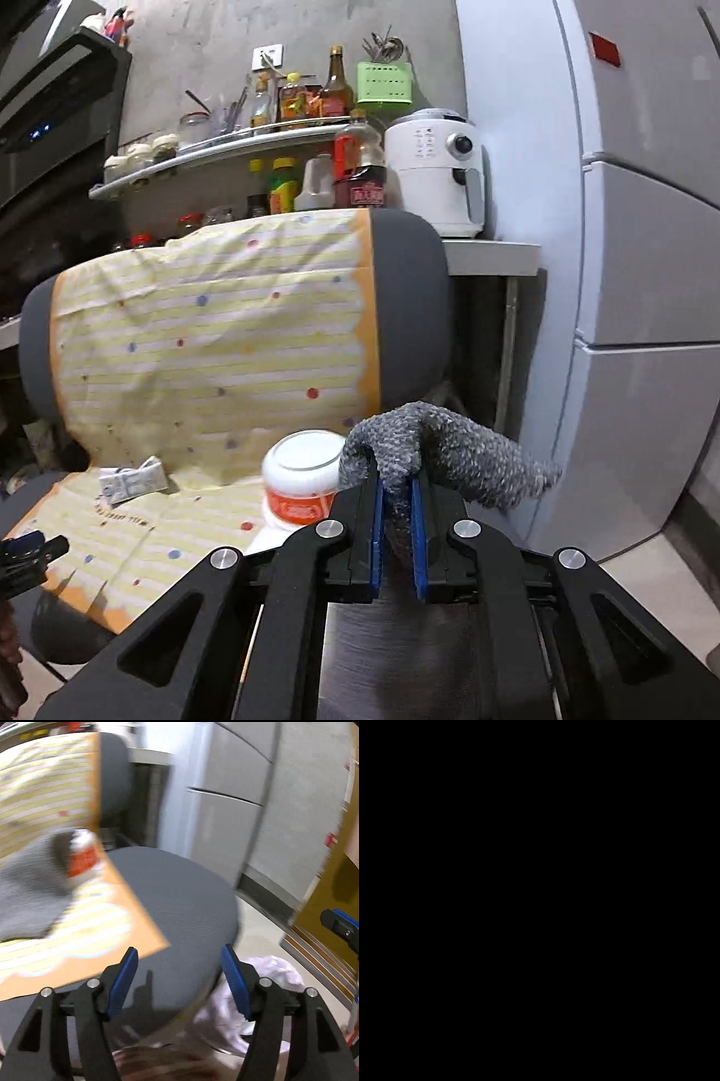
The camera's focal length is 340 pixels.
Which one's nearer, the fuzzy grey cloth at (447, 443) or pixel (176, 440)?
The fuzzy grey cloth at (447, 443)
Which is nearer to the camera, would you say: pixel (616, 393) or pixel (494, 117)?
Pixel (616, 393)
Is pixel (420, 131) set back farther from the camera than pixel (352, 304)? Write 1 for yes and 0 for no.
1
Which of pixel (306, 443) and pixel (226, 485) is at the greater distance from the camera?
Pixel (226, 485)
